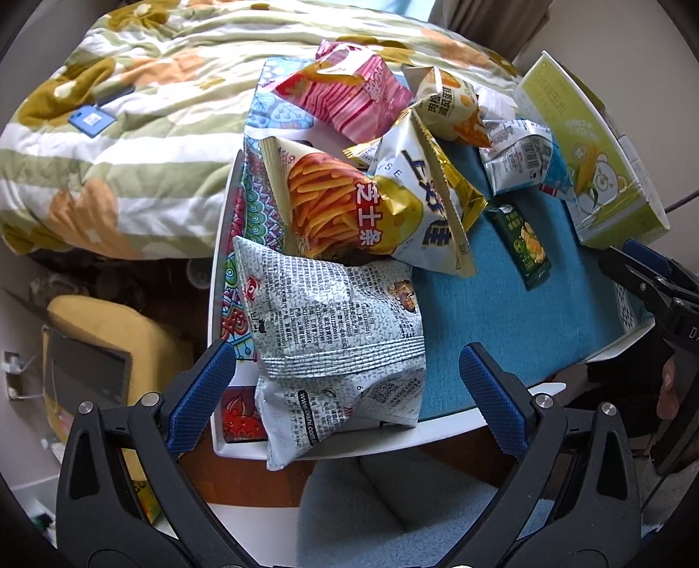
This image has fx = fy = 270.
**Question:** What's the z-distance of the white table at pixel (392,441) from the camera (cm)? A rough figure will do.
**Answer:** 14 centimeters

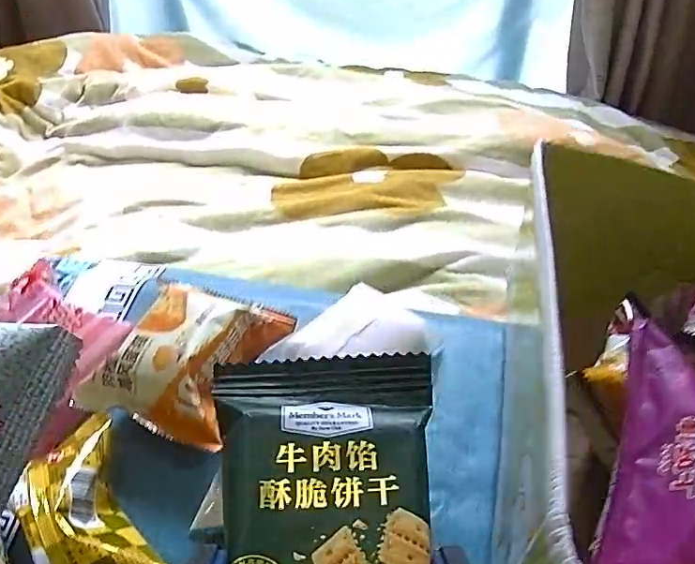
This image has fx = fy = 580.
**Question:** What's the z-distance of the blue cloth at pixel (475,378) from the camera (cm)? A rough figure will do.
**Answer:** 37 centimeters

